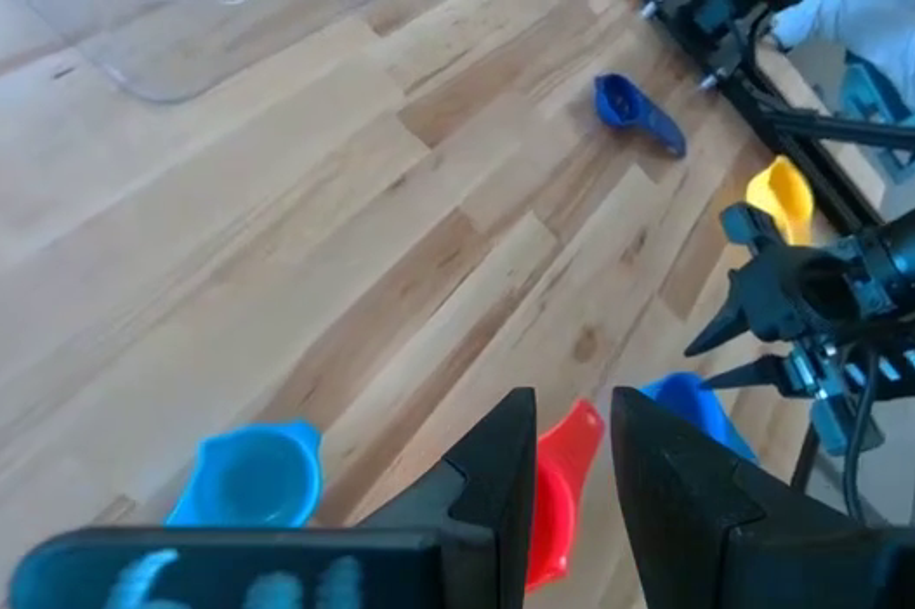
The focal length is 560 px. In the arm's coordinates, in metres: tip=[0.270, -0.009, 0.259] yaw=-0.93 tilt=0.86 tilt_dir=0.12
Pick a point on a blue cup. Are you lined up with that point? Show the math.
Blue cup: pixel (256, 483)
Where the gripper would land if it went straight down: (325, 492)
Error right in the picture ≈ -0.033 m
Error up in the picture ≈ 0.006 m
Picture right, in the arm's axes = (cos(yaw), sin(yaw)) = (cos(-0.93), sin(-0.93)) = (0.598, -0.802)
Picture up, in the arm's axes = (-sin(yaw), cos(yaw)) = (0.802, 0.598)
Move = error right · picture right + error up · picture up = -0.033 · (0.598, -0.802) + 0.006 · (0.802, 0.598) = (-0.015, 0.030) m
Target = tip + move = (0.270, -0.009) + (-0.015, 0.030) = (0.255, 0.021) m
Distance to move = √((-0.015)² + 0.030²) = 0.034 m
Lined up (within 0.02 m)? 0.034 ≥ 0.02, so no
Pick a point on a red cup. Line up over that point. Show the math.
Red cup: pixel (568, 443)
Where the gripper would land if it went straight down: (325, 492)
Error right in the picture ≈ 0.141 m
Error up in the picture ≈ 0.033 m
Picture right, in the arm's axes = (cos(yaw), sin(yaw)) = (cos(-0.93), sin(-0.93)) = (0.598, -0.802)
Picture up, in the arm's axes = (-sin(yaw), cos(yaw)) = (0.802, 0.598)
Move = error right · picture right + error up · picture up = 0.141 · (0.598, -0.802) + 0.033 · (0.802, 0.598) = (0.111, -0.093) m
Target = tip + move = (0.270, -0.009) + (0.111, -0.093) = (0.381, -0.102) m
Distance to move = √(0.111² + (-0.093)²) = 0.145 m
Lined up to begin with (within 0.02 m)? 0.145 ≥ 0.02, so no
